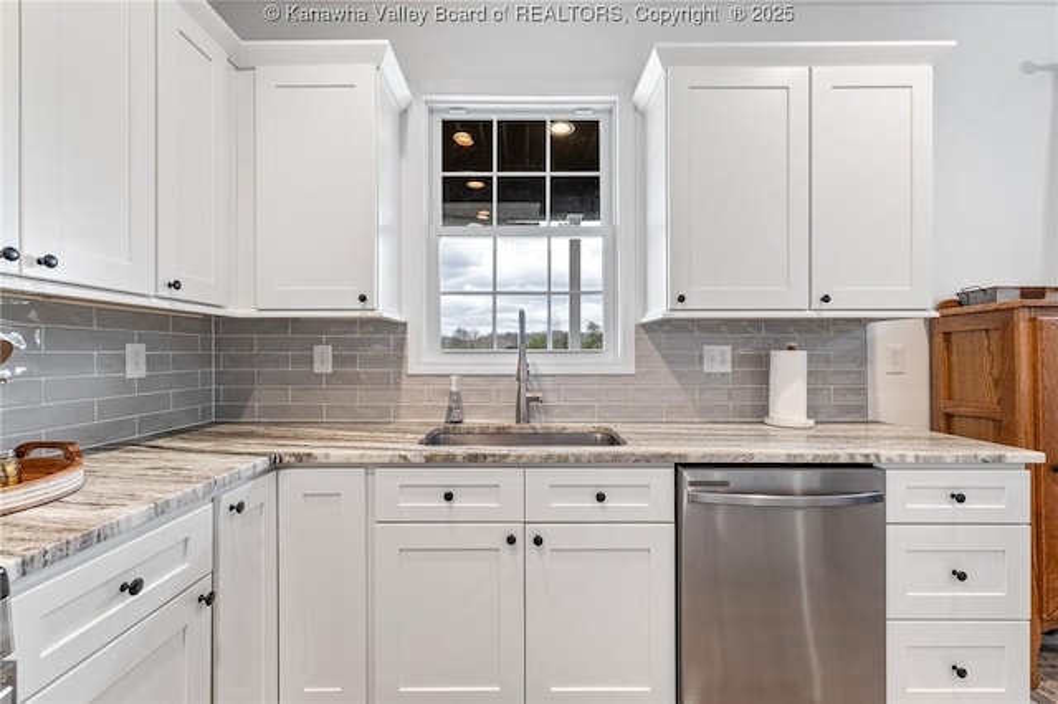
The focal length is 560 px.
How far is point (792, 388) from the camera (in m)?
2.21
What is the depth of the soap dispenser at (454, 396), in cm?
228.9
